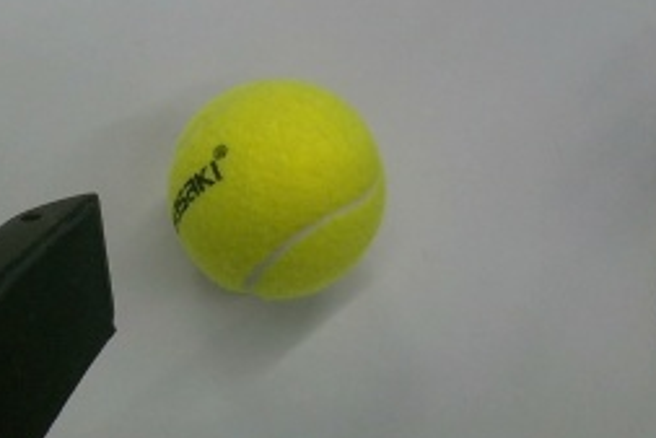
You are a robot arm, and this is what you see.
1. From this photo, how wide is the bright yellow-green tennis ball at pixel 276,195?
2.4 inches.
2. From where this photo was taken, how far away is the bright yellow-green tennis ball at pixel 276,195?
5.6 inches.
